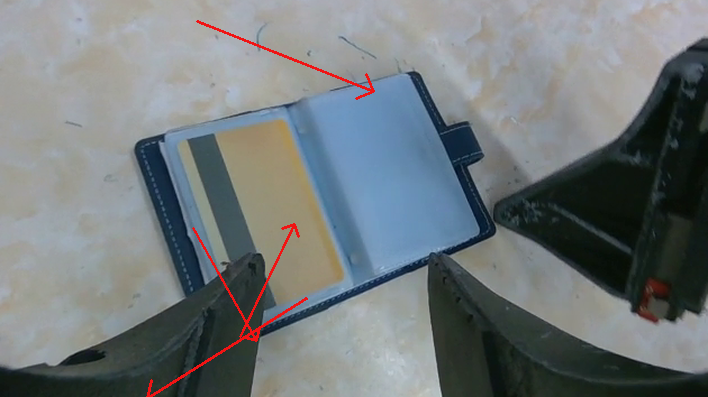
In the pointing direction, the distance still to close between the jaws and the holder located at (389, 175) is eighty-six millimetres.
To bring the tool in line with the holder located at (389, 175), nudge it right.
